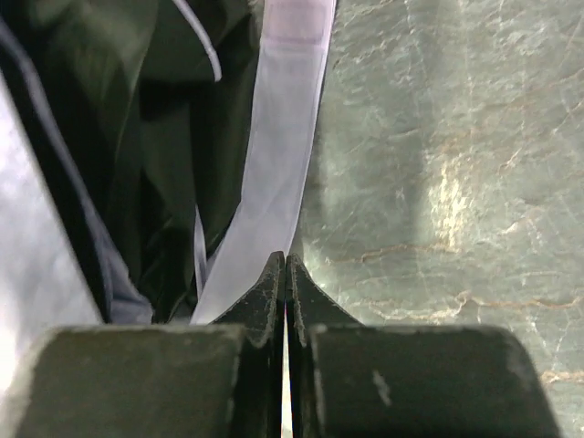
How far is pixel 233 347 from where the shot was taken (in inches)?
1.36

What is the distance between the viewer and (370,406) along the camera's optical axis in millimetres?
30

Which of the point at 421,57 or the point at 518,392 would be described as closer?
the point at 518,392

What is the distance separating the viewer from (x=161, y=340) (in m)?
0.034

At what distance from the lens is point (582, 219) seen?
5.29 inches

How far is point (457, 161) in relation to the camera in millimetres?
143

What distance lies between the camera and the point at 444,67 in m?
0.136

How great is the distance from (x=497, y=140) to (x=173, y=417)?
0.484 ft

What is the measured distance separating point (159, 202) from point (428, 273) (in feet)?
0.379

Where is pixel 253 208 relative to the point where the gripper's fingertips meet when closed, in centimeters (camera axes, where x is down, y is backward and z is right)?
(-2.3, -1.6, -1.5)

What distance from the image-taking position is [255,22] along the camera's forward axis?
148 mm

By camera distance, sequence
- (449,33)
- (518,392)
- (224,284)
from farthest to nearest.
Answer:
(224,284)
(449,33)
(518,392)

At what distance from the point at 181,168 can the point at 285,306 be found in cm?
7.3

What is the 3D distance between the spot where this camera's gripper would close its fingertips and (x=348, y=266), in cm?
3.4

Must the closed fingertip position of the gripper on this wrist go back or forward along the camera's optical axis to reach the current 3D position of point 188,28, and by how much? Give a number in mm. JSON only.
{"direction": "back", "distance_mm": 26}

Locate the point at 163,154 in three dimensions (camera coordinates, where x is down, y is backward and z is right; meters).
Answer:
(-0.024, -0.131, -0.046)

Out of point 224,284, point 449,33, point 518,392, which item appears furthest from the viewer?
point 224,284

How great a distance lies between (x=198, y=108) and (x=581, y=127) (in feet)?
0.474

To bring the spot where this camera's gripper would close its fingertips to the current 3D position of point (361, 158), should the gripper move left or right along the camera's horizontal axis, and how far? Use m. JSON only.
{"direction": "right", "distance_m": 0.033}

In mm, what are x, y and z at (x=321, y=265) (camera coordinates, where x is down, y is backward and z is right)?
(21, -170, 15)

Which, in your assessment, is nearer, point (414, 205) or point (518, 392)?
point (518, 392)

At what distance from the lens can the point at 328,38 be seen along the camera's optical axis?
14.5cm

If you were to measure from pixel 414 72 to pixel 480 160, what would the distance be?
0.043m

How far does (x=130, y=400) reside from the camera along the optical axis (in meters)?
0.031

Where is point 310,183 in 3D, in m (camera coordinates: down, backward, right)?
(-0.016, -0.162, 0.009)

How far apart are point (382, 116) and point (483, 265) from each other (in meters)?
0.075
